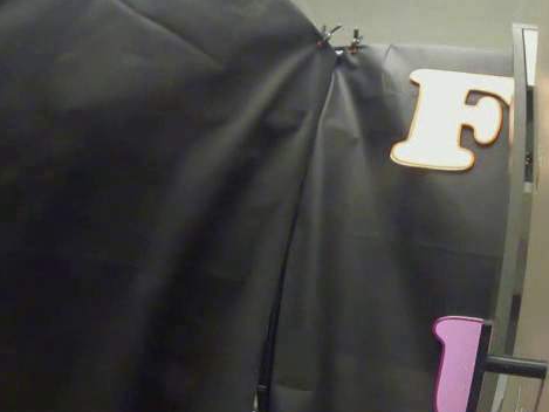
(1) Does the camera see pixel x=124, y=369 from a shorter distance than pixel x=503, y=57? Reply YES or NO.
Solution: YES
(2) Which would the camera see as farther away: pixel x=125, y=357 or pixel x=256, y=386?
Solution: pixel x=256, y=386
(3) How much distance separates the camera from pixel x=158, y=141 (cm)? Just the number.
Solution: 51.5
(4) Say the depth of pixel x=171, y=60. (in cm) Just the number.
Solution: 51.8
